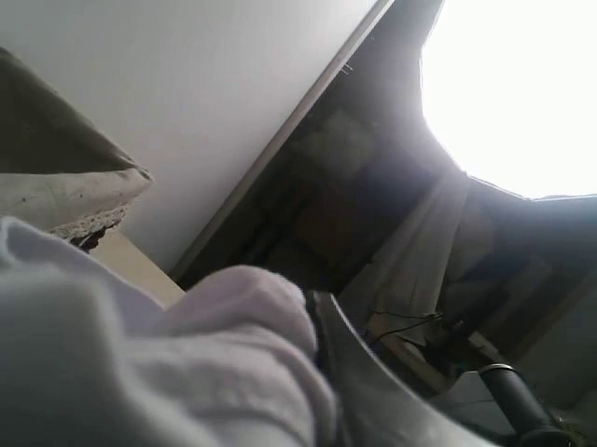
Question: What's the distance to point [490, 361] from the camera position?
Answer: approx. 74.6 inches

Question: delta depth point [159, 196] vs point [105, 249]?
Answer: approx. 7.5 inches

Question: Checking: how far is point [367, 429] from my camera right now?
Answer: approx. 2.4 inches

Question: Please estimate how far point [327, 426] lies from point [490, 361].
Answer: approx. 82.2 inches

